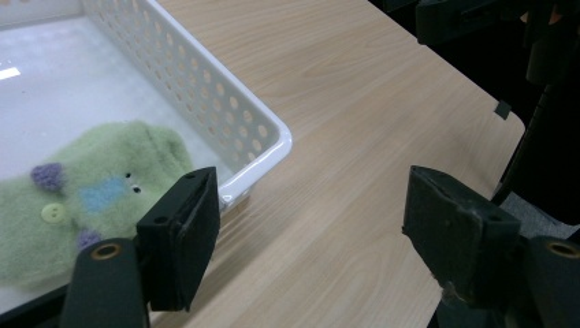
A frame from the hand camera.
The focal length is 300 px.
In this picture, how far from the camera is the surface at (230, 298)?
About 20.3 centimeters

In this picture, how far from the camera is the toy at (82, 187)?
About 16.7 centimeters

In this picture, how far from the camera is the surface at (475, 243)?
About 6.5 centimeters

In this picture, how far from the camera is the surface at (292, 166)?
About 28.1 centimeters

